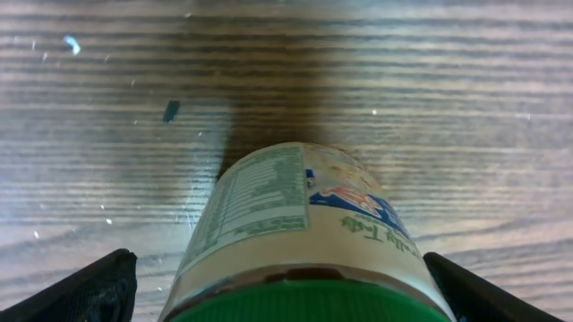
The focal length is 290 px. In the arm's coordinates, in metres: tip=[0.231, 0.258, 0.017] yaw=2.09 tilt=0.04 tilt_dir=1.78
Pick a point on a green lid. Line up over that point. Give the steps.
Green lid: at (299, 300)
Going straight down, the gripper lands at: (281, 219)
Error right in the picture ≈ 0.002 m
Error up in the picture ≈ 0.029 m (measured parallel to the ground, though from here the point appears below the landing spot)
Picture right, in the arm's axes = (cos(yaw), sin(yaw)) = (cos(2.09), sin(2.09)) = (-0.496, 0.868)
Picture up, in the arm's axes = (-sin(yaw), cos(yaw)) = (-0.868, -0.496)
Move = error right × picture right + error up × picture up = 0.002 × (-0.496, 0.868) + 0.029 × (-0.868, -0.496) = (-0.026, -0.013) m
Goal = tip + move = (0.231, 0.258) + (-0.026, -0.013) = (0.205, 0.245) m
Length of the move = √((-0.026)² + (-0.013)²) = 0.029 m
Lined up already (within 0.02 m)? 0.029 ≥ 0.02, so no
